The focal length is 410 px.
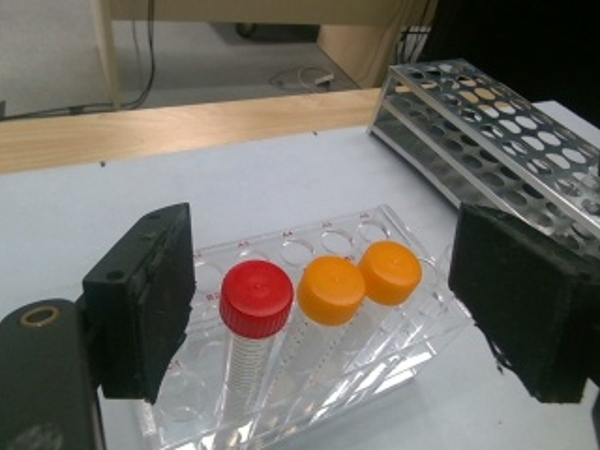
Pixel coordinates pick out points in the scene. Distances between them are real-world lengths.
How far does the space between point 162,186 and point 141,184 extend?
16mm

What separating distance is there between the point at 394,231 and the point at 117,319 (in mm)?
181

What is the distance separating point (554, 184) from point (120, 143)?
0.356 metres

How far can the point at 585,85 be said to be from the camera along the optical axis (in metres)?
1.054

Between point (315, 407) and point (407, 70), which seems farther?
point (407, 70)

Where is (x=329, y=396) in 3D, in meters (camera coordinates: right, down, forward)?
(0.015, 0.089, 0.211)

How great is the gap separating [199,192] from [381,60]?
1.797 meters

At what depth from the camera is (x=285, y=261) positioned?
19.8cm

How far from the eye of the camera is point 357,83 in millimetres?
2095

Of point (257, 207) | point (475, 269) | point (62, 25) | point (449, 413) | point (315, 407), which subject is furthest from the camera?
point (62, 25)

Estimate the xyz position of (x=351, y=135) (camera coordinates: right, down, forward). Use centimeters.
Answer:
(5.2, -9.1, 41.8)

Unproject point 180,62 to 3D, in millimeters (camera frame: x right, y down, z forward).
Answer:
(-566, -770, 1902)

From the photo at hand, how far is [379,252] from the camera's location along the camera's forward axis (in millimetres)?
142

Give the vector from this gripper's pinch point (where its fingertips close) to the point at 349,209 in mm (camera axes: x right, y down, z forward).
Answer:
(36, -15, 229)

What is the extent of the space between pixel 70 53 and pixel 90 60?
11.6 cm

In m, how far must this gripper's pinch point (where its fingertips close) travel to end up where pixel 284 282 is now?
0.018

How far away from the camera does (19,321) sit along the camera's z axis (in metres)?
0.060

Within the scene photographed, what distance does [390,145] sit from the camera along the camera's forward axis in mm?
402

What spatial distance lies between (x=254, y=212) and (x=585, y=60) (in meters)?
1.118

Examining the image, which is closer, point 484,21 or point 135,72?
point 484,21

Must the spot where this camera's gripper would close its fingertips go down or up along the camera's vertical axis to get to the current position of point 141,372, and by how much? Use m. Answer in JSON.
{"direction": "down", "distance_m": 0.023}

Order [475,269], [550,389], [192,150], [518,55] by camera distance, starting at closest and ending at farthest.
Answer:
[550,389] → [475,269] → [192,150] → [518,55]

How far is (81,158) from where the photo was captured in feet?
1.137

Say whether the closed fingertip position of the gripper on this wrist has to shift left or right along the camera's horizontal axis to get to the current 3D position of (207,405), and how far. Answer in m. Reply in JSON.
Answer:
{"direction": "left", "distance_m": 0.038}

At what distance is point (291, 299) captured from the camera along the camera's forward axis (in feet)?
0.381

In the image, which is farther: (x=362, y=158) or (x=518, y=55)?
(x=518, y=55)

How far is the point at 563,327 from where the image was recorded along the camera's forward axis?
7.3cm
